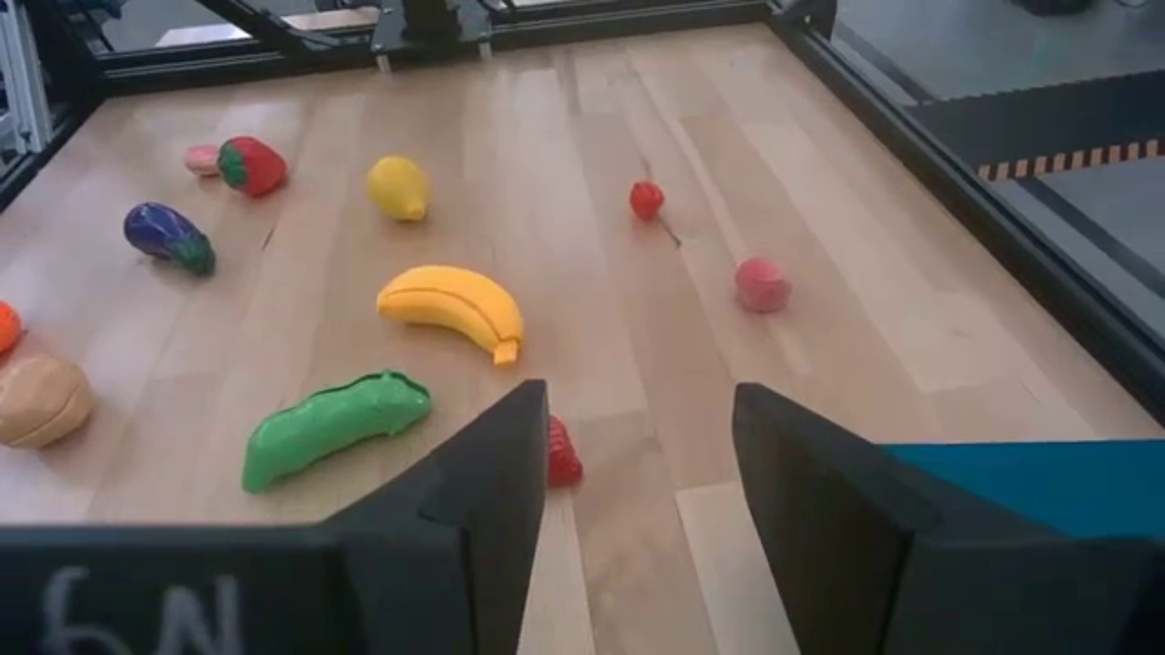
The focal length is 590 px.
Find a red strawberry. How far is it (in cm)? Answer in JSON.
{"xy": [565, 472], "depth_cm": 27.6}
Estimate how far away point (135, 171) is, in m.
0.506
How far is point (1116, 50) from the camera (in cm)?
239.6
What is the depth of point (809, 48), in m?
0.579
